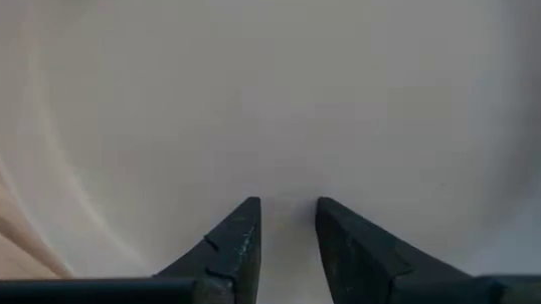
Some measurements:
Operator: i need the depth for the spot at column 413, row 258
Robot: 65 mm
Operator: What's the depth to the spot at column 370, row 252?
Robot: 70 mm
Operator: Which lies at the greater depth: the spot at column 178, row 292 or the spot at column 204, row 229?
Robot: the spot at column 204, row 229
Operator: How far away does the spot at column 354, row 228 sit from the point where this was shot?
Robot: 82 mm
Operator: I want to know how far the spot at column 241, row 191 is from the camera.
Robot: 124 mm
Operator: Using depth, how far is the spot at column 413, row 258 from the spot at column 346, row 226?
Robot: 21 mm
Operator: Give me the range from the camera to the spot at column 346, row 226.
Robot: 84 mm
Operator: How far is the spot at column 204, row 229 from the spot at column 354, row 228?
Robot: 70 mm
